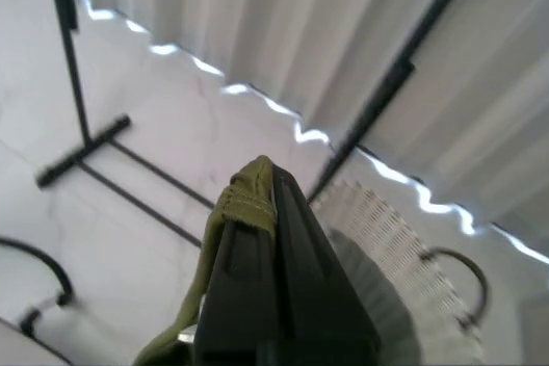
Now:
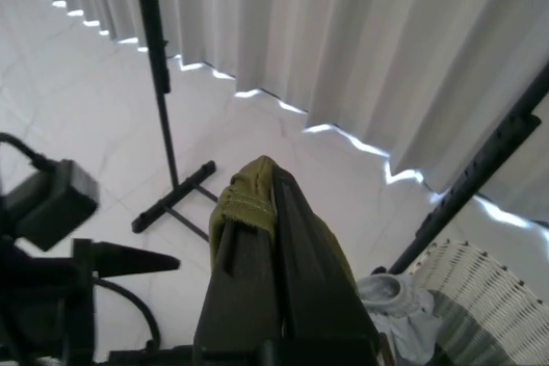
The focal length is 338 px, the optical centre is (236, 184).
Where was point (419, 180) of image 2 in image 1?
[325, 141]
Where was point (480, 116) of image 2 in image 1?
[376, 82]
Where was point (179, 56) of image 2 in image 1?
[87, 0]
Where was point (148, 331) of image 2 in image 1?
[58, 285]
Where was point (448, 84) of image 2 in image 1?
[351, 50]
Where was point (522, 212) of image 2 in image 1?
[403, 169]
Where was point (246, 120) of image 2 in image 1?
[163, 75]
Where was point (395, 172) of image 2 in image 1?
[303, 131]
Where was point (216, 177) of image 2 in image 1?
[133, 132]
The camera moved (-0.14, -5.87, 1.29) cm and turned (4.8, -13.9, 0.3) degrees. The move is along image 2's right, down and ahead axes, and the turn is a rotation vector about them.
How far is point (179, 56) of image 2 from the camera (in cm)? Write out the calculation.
Same point in image 1: (87, 0)
Lens distortion: small
With the camera's turn undone = (87, 0) rotated by (-4.8, 13.9, -0.3) degrees = (180, 47)
Disparity in y = 47 − 56 = -9 px, too small to triangulate
Depth ≈ 183.7 cm
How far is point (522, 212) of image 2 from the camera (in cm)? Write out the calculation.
Same point in image 1: (403, 169)
Lens distortion: too large to triangulate
Depth ≈ 118.5 cm
